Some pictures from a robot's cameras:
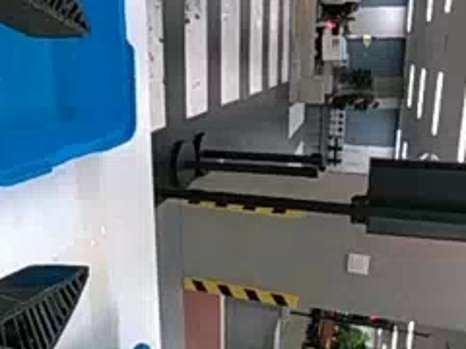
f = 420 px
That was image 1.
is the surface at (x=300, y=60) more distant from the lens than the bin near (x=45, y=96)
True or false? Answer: true
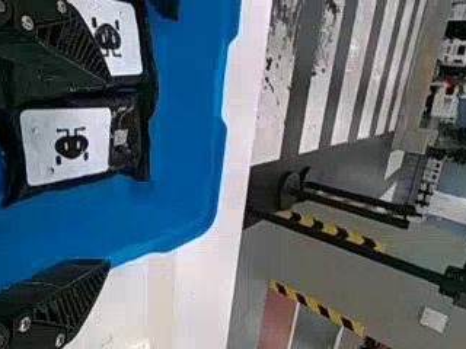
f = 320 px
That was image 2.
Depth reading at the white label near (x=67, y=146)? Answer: 23 centimeters
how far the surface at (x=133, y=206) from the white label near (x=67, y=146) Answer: 11 centimeters
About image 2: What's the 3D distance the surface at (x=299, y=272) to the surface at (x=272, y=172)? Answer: 88 centimeters
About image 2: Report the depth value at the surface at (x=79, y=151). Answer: 24 centimeters
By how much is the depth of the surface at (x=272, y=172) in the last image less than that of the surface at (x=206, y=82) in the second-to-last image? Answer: 81 centimeters
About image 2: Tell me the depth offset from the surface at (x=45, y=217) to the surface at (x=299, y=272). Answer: 228 centimeters
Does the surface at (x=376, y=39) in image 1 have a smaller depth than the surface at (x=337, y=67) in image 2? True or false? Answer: false
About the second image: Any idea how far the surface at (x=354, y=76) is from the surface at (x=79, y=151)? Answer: 341 centimeters
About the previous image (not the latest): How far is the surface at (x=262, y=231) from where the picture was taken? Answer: 270 centimeters
